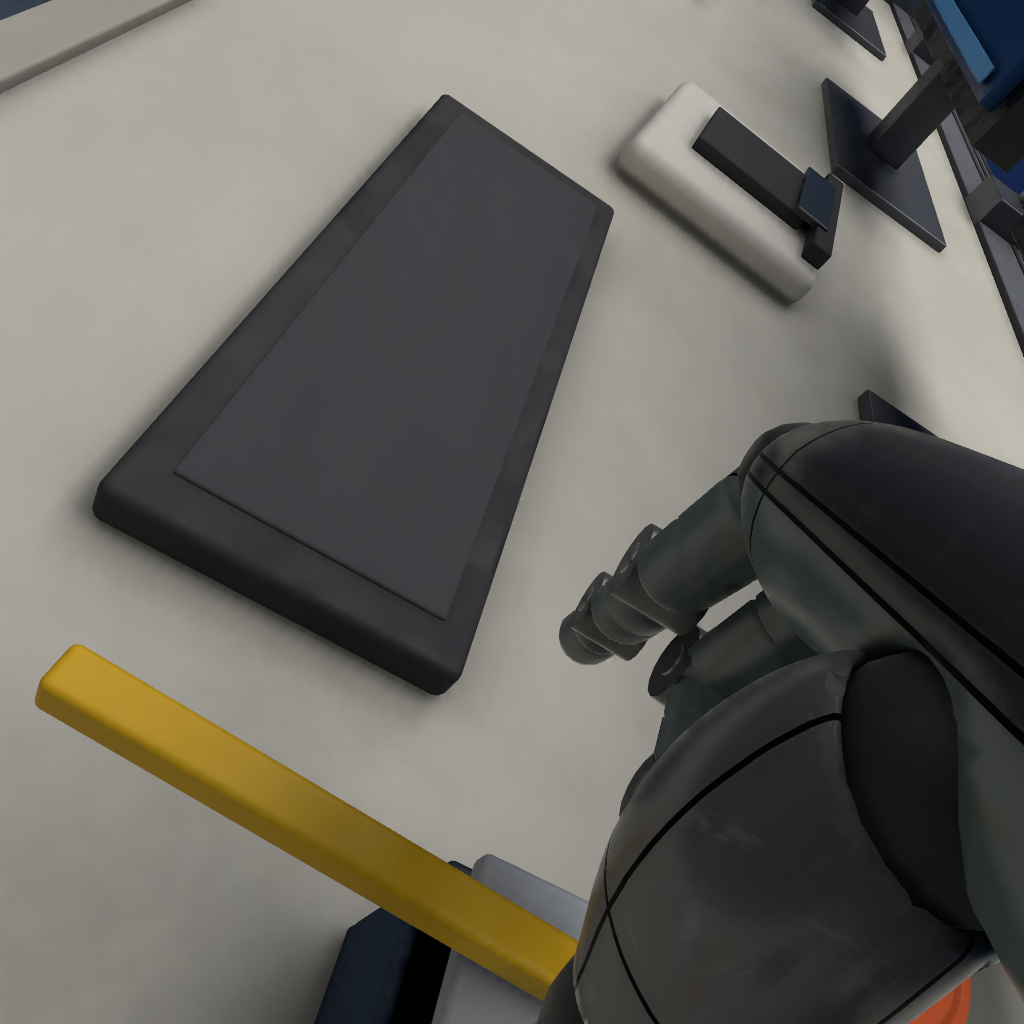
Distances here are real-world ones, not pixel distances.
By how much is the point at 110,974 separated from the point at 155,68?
46.9cm

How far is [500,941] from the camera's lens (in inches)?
7.31

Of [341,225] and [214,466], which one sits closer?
[214,466]

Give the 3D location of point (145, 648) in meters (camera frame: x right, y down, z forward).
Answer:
(-0.127, 0.047, 0.298)

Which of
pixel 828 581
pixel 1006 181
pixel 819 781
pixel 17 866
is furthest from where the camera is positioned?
pixel 1006 181

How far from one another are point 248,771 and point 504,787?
0.571 ft

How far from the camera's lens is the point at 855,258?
0.925 meters

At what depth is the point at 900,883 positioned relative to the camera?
0.260 feet

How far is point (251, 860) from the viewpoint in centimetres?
27.6

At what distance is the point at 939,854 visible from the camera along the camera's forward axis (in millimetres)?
76

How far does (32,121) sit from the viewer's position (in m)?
0.419

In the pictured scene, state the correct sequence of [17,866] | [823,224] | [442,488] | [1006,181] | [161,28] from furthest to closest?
[1006,181], [823,224], [161,28], [442,488], [17,866]

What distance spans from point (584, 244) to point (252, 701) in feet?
1.309

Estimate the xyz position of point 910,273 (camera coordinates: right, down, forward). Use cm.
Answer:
(45.9, -27.5, 99.3)

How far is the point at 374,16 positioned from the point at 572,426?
41.1 cm

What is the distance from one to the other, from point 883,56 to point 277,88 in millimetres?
1587

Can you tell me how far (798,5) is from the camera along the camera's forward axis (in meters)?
1.614

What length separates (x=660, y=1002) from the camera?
0.299 ft

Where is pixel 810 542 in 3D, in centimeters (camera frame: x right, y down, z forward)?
(3.8, 0.4, 10.9)

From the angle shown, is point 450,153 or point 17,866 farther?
point 450,153

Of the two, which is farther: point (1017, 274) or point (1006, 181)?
point (1006, 181)

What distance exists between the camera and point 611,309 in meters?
0.597

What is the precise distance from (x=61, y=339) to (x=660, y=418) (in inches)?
13.39
